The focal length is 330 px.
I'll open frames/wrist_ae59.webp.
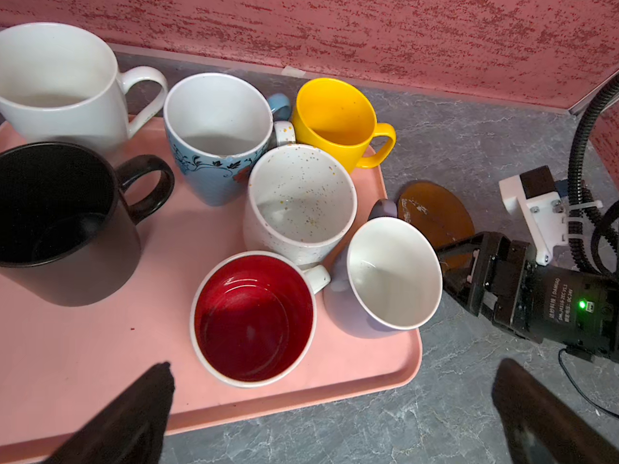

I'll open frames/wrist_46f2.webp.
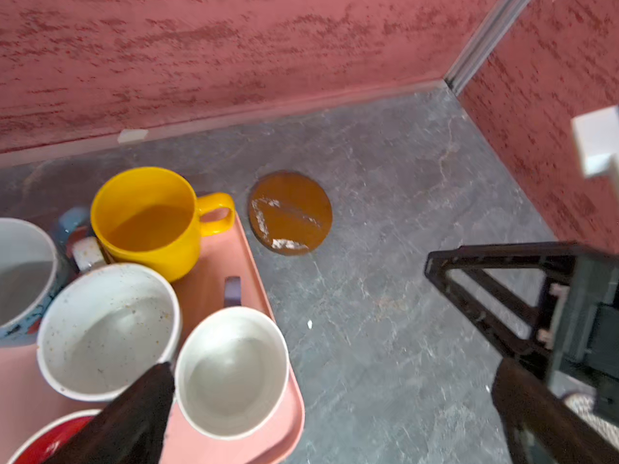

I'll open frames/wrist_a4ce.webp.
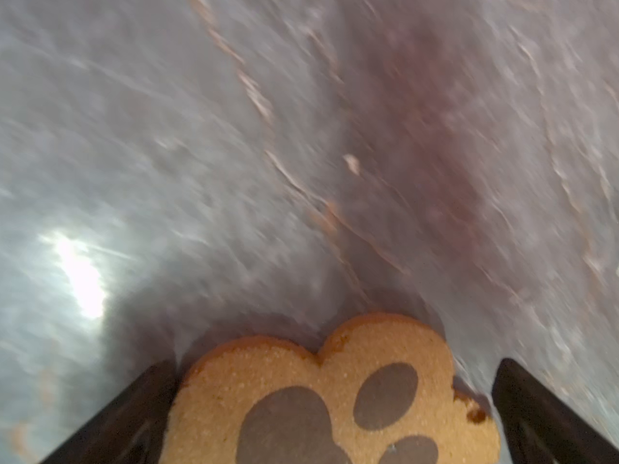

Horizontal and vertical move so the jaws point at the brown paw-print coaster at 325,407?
Left 0.2cm and down 1.7cm.
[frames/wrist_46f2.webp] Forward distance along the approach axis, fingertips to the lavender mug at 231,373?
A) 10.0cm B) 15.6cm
B) 15.6cm
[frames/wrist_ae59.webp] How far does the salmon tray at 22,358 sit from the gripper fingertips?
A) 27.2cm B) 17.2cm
A) 27.2cm
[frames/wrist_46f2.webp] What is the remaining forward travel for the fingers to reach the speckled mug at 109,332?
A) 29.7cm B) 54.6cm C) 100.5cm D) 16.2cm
D) 16.2cm
